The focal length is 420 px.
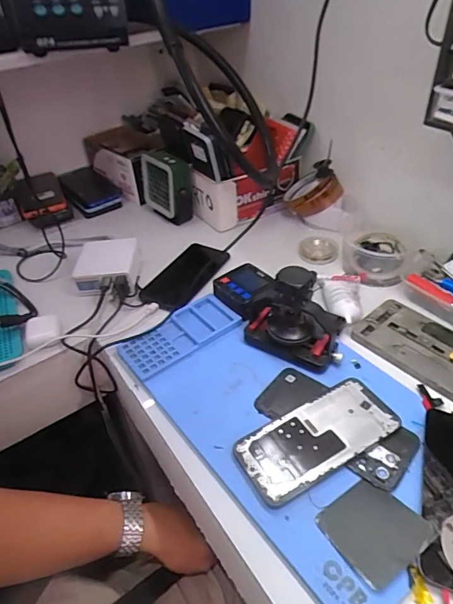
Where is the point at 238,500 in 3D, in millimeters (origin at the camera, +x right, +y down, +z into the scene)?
(11, 180, 385)

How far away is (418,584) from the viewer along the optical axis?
32.6 cm

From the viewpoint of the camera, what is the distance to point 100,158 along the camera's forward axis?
2.857 ft

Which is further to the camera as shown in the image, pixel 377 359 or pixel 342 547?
pixel 377 359

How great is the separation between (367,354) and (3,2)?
66.4cm

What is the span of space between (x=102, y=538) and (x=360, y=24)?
2.257 ft

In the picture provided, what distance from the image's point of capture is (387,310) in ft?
1.813

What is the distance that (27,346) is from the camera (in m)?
0.541

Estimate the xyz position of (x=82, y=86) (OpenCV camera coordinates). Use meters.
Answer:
(-0.254, -0.381, 0.748)

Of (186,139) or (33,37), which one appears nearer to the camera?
(33,37)

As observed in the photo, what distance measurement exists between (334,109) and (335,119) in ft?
0.060

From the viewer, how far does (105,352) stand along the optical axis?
1.773 ft

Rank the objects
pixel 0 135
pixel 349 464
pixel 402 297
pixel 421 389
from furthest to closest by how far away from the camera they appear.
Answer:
pixel 0 135 > pixel 402 297 > pixel 421 389 > pixel 349 464

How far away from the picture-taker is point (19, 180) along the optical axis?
0.795 m

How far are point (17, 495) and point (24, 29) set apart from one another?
1.972ft

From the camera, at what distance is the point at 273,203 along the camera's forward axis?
30.52 inches

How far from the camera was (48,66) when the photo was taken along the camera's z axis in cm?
64.1

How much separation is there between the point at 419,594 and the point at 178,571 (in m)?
0.262

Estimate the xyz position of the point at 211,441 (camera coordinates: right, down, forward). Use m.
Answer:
(-0.015, 0.141, 0.428)

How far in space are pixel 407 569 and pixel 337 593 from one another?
59 millimetres

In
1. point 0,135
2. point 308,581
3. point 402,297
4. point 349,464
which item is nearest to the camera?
point 308,581

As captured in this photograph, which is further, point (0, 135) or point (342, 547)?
point (0, 135)

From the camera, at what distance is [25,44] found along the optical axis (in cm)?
61.2
